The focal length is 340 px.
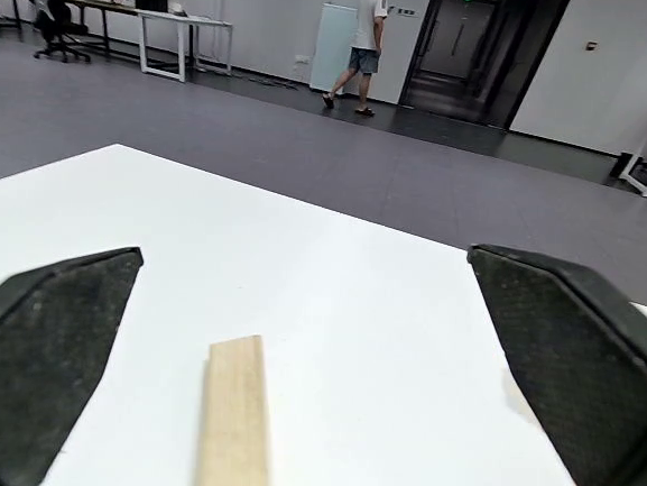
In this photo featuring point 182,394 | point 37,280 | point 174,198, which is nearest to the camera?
point 37,280

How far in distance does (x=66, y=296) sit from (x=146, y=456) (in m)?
0.162

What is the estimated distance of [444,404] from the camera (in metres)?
0.249

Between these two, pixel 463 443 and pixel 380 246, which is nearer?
pixel 463 443

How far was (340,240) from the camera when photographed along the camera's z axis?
0.444 m

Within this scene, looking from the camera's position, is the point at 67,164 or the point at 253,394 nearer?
the point at 253,394

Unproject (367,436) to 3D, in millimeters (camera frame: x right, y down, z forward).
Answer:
(28, 124, 216)

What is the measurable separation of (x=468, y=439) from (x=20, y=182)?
0.530m

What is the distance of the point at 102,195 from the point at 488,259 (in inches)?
18.02

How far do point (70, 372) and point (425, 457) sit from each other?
21.3 cm

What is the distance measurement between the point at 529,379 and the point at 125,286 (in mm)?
100

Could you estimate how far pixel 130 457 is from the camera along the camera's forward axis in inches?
7.17

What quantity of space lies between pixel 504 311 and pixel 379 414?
182 millimetres

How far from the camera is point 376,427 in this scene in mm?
223

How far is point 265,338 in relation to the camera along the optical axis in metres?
0.270

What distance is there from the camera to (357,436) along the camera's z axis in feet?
0.703

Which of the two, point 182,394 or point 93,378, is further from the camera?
point 182,394

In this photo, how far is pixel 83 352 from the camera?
0.242ft

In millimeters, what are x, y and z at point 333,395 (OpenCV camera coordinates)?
(7, 107, 236)

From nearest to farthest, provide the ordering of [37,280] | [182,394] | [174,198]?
1. [37,280]
2. [182,394]
3. [174,198]

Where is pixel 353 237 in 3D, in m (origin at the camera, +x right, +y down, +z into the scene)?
(0.041, -0.008, 0.459)

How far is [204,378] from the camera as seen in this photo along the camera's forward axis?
229 mm

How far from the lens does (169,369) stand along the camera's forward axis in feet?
0.755
